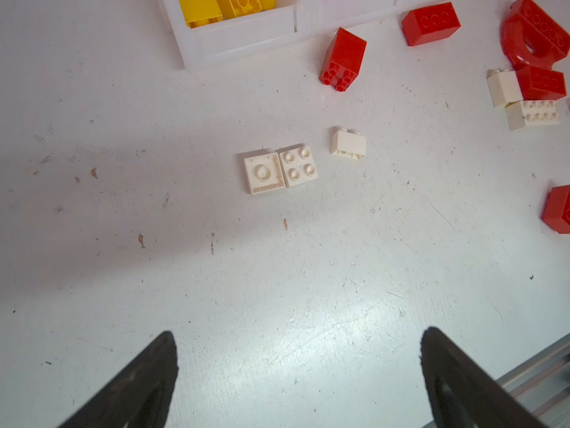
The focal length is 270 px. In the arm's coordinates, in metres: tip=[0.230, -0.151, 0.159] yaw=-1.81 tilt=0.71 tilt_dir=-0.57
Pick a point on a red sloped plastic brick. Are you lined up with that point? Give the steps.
Red sloped plastic brick: at (430, 24)
Going straight down, the gripper lands at: (246, 291)
Gap right in the picture ≈ 0.200 m
Gap up in the picture ≈ 0.274 m
Picture right, in the arm's axes = (cos(yaw), sin(yaw)) = (cos(-1.81), sin(-1.81)) = (-0.237, -0.972)
Picture up, in the arm's axes = (-sin(yaw), cos(yaw)) = (0.972, -0.237)
Move = gap right × picture right + gap up × picture up = 0.200 × (-0.237, -0.972) + 0.274 × (0.972, -0.237) = (0.219, -0.259) m
Goal = tip + move = (0.230, -0.151) + (0.219, -0.259) = (0.449, -0.410) m
Length of the move = √(0.219² + (-0.259)²) = 0.339 m
Lined up (within 0.02 m)? 0.339 ≥ 0.02, so no
